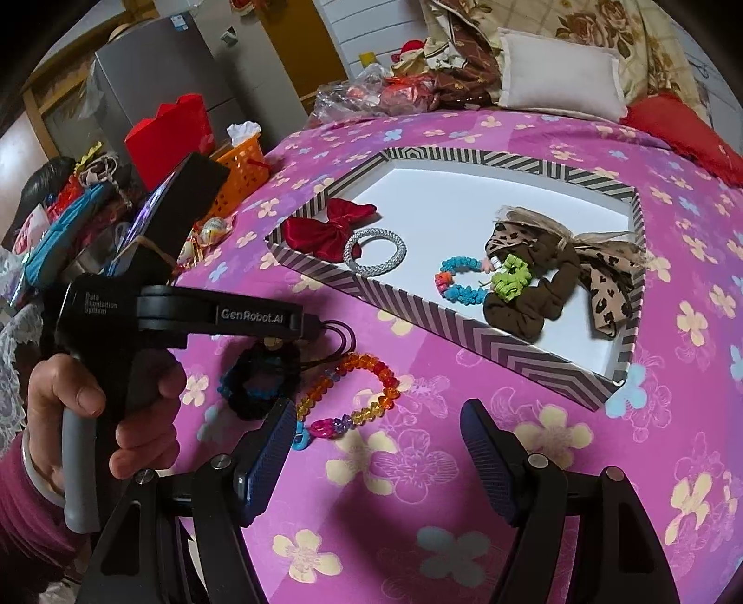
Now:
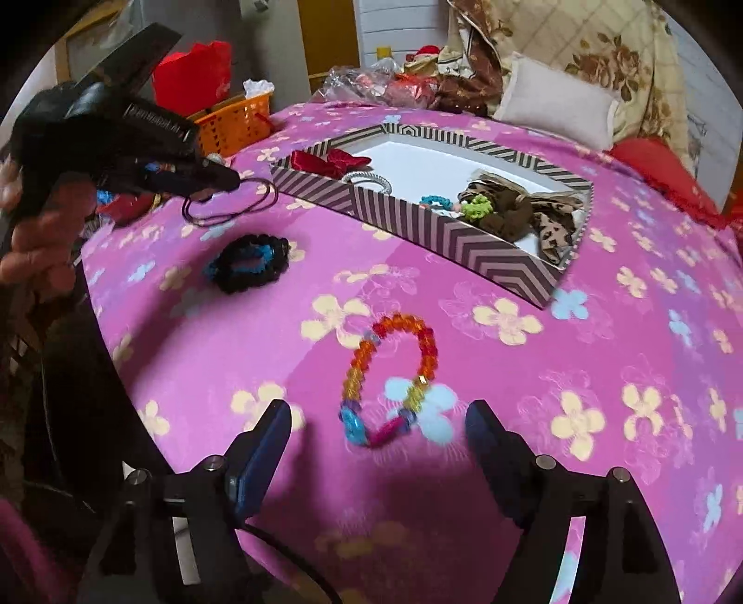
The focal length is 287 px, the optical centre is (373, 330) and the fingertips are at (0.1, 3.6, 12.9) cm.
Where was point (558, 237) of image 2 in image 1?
[615, 307]
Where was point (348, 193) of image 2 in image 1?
[354, 281]
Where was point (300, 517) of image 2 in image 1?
out of view
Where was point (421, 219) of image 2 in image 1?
[443, 318]
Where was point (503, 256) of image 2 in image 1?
[549, 367]
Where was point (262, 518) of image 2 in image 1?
out of view
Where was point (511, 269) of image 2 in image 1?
[558, 379]
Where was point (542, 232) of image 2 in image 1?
[594, 297]
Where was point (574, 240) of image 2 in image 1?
[633, 308]
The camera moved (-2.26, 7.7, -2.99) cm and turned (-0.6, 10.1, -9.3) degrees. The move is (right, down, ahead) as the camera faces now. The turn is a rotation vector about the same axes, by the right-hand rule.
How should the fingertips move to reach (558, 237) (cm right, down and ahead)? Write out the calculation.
In image 1: (615, 307)
Lens distortion: too large to triangulate
Estimated depth ≈ 17.6 cm
Right of the camera ≈ 14.0 cm
Down from the camera ≈ -7.1 cm
From the fingertips = (right, down, depth) - fingertips = (14.0, -7.1, 17.6) - (0.1, 3.6, 12.9) = (13.9, -10.7, 4.7) cm
Would closing now pinch that exact spot? no
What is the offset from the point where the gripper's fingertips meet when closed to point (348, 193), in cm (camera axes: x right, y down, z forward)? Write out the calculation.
In image 1: (354, 281)
Lens distortion: too large to triangulate
Estimated depth ≈ 23.1 cm
Right of the camera ≈ -2.2 cm
Down from the camera ≈ -12.0 cm
From the fingertips = (right, down, depth) - fingertips = (-2.2, -12.0, 23.1) - (0.1, 3.6, 12.9) = (-2.3, -15.6, 10.2) cm
Would closing now pinch that exact spot? no
